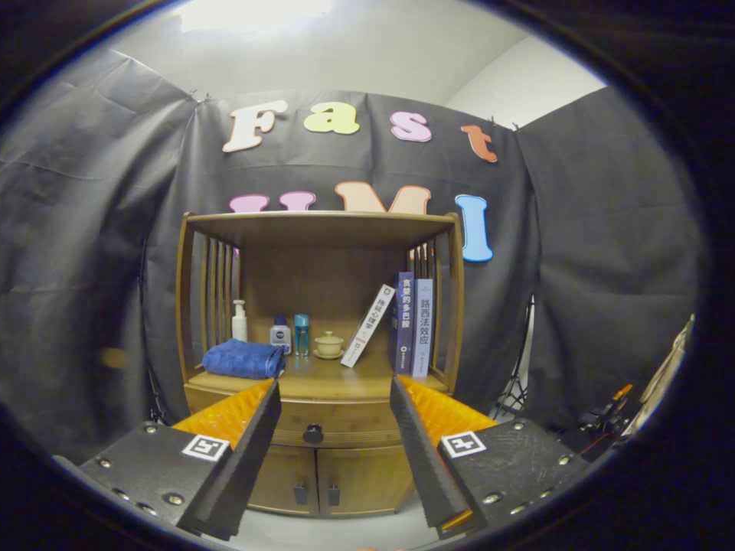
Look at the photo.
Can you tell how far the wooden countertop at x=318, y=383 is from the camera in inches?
18.8 inches.

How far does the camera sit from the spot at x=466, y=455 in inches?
2.2 inches.

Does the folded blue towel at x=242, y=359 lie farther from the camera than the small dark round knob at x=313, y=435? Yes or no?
Yes.

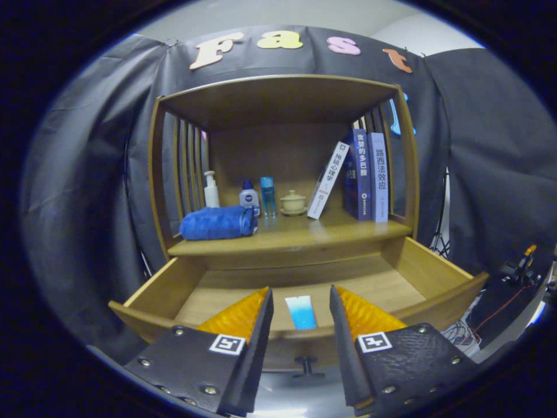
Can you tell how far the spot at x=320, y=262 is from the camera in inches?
18.5 inches.

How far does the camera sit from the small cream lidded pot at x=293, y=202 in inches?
22.6 inches.

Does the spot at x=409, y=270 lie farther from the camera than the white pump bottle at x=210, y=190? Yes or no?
No.

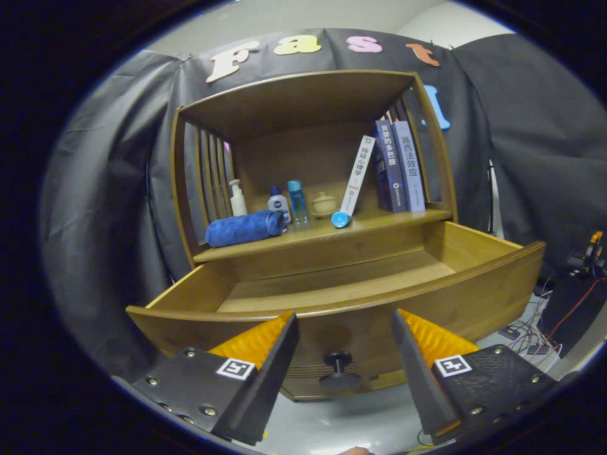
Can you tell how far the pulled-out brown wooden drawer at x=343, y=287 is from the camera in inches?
15.0 inches.

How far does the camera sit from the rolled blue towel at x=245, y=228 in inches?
16.7 inches.

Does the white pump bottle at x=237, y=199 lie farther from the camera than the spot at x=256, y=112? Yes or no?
Yes.

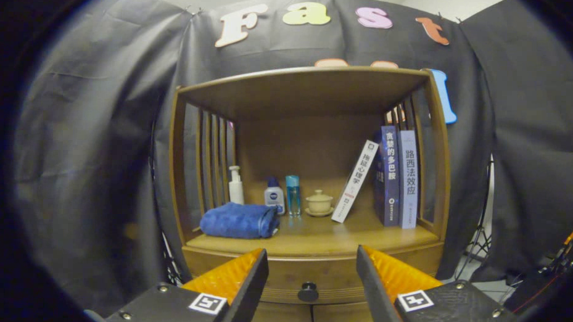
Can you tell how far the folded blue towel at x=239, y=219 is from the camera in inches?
16.7 inches.

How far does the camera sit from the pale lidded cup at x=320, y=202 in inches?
22.1 inches.

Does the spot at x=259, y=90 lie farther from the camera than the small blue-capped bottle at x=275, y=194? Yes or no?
No.

